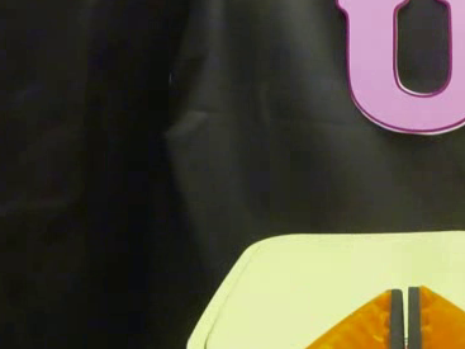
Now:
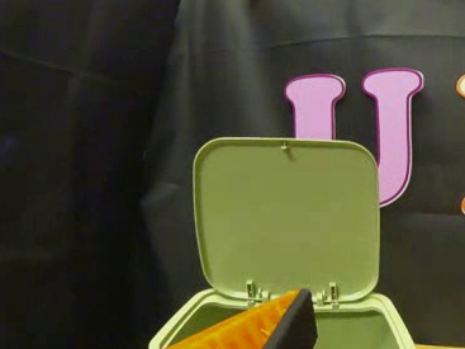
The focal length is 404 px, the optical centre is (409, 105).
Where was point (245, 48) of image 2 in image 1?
out of view
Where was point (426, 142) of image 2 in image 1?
out of view
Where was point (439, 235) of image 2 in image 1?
out of view
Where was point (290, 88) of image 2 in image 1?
out of view
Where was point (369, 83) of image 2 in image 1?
out of view
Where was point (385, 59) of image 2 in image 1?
out of view
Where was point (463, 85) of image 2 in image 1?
out of view
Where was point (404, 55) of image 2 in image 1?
out of view
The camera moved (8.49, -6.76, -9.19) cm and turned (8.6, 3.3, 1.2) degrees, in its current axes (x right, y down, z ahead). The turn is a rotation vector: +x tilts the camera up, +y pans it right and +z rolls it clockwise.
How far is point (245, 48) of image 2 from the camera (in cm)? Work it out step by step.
Match in image 1: out of view, so can't triangulate
Depth: about 85.6 cm
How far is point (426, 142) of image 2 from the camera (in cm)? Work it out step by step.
Match in image 1: out of view, so can't triangulate
Depth: about 72.1 cm
